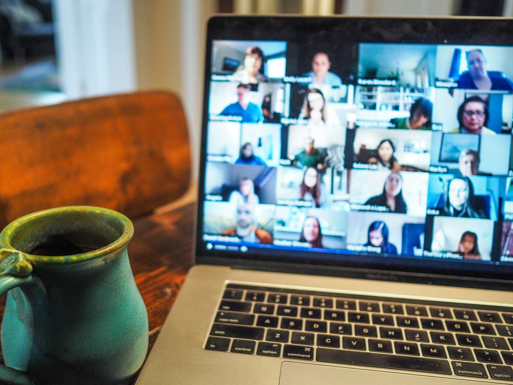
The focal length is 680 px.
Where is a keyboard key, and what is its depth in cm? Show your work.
Position in the image: (383, 360)
Edges: (316, 353), (449, 369)
Size in pixels = sqrt((449 - 316)^2 + (369 - 353)^2) = 134 px
Actual size ≈ 9.2 cm
Distance from the camera = focal length * actual size / size in pixels = 680 * 9.2 / 134 = 46.7 cm
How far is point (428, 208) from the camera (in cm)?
55.1
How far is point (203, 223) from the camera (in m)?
0.58
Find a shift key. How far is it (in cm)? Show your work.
Position in the image: (237, 331)
Edges: (211, 329), (264, 333)
Size in pixels = sqrt((264 - 211)^2 + (333 - 329)^2) = 53 px
Actual size ≈ 3.9 cm
Distance from the camera = focal length * actual size / size in pixels = 680 * 3.9 / 53 = 50.0 cm
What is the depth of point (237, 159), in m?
0.58
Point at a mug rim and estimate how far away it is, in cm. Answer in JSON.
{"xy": [69, 257], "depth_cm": 39.6}
